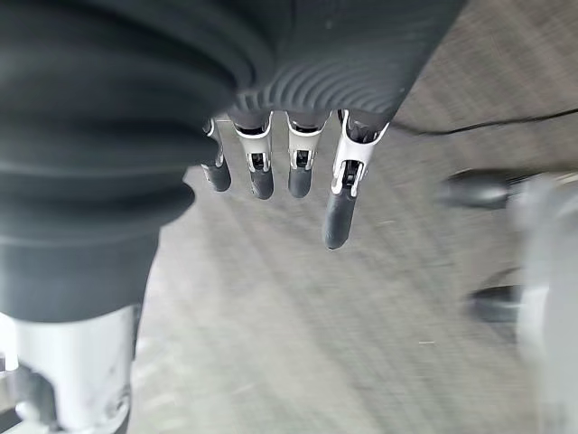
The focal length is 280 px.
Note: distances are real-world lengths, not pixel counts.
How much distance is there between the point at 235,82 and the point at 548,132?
2.135 ft

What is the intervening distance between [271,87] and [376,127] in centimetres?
5.4

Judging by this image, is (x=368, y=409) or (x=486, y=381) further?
(x=368, y=409)

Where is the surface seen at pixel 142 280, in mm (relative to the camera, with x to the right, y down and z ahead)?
(-31, 11, 66)

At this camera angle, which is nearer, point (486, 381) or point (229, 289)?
point (486, 381)

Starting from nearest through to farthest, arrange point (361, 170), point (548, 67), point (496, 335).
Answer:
point (361, 170), point (548, 67), point (496, 335)

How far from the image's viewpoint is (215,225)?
0.891 meters

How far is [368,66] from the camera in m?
0.070

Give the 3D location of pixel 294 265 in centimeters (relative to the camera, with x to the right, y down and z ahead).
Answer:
(5.3, 9.3, 77.5)

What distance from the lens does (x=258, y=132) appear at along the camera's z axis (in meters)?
0.140

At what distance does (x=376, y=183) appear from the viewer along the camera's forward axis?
62.4cm

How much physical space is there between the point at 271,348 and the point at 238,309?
0.512ft

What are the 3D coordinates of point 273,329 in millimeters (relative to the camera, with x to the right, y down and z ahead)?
(-7, 297, 861)

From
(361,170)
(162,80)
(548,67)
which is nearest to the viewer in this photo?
(162,80)

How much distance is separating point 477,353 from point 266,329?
1.735 ft

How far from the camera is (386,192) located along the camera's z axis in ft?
2.026

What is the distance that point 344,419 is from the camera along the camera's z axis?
79.5 cm

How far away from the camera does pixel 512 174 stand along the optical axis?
1.688 feet

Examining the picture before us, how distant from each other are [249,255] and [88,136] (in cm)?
80.7

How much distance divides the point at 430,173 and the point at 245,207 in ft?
1.539

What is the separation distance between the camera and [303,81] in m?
0.073

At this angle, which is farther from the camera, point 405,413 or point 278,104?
point 405,413

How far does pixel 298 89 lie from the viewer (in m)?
0.076
